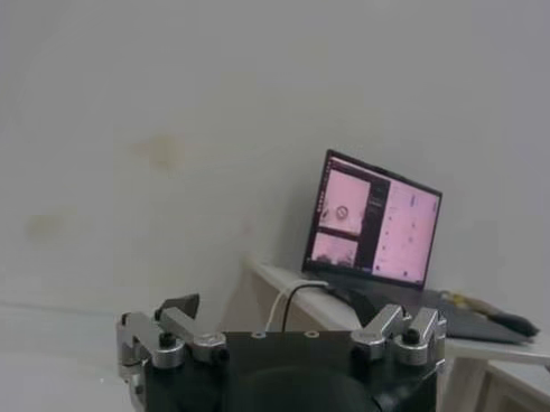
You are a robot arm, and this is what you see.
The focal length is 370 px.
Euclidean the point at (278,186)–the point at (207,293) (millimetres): 265
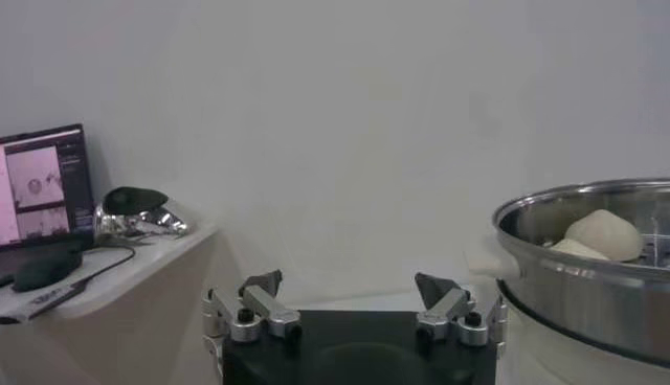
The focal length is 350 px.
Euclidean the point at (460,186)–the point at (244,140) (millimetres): 437
